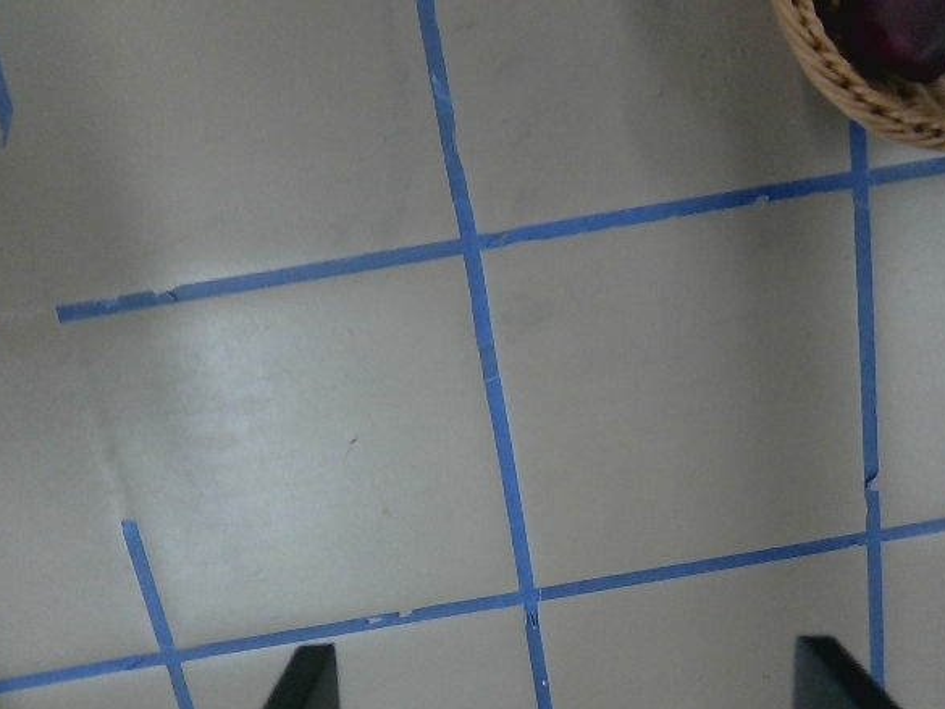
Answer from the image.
Input: Robot, is the dark maroon apple seen at (x=910, y=39) under 16 centimeters from your finger tips? Write 1 for yes and 0 for no.
Output: 0
